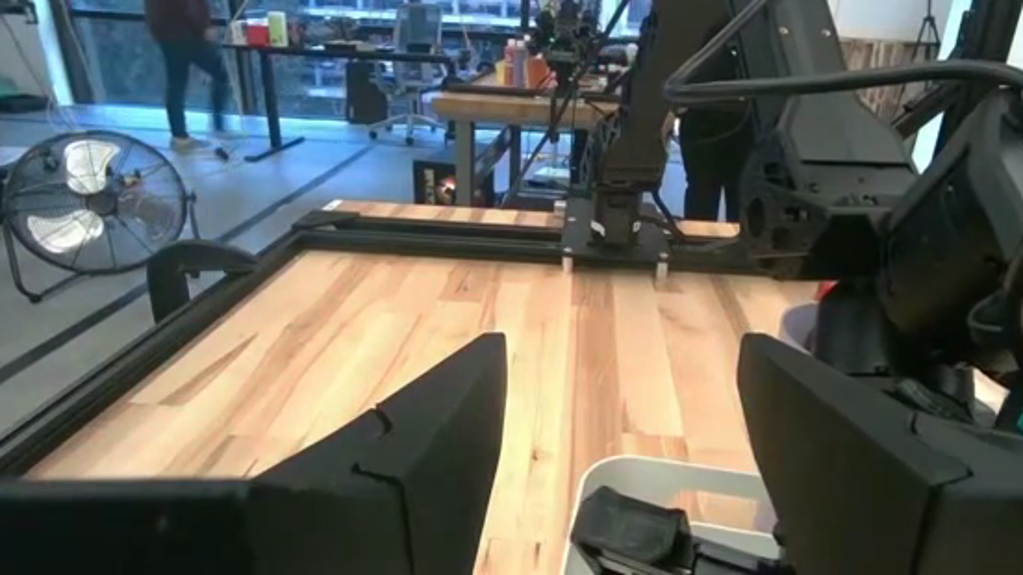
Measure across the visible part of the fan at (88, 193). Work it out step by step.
Actual size ≈ 56.7 cm
Endpoints: (68, 134), (115, 273)
Apparent size = √((115 - 68)² + (273 - 134)²) = 147 px
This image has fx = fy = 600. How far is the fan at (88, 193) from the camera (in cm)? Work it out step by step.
Depth = focal length × actual size / apparent size = 600 × 56.7 / 147 = 231.4 cm
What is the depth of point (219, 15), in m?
4.100
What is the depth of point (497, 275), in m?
0.660
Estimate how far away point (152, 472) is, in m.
0.361
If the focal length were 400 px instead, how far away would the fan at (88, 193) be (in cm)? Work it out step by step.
Depth = focal length × actual size / apparent size = 400 × 56.7 / 147 = 154.3 cm
